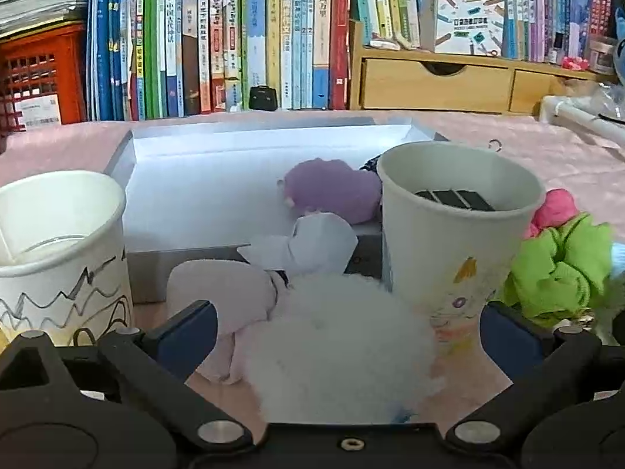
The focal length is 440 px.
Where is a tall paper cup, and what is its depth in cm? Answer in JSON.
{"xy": [455, 217], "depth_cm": 15.9}
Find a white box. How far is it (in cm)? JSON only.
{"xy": [214, 182], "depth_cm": 35.8}
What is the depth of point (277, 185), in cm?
35.9
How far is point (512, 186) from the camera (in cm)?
20.1
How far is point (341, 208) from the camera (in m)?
0.28
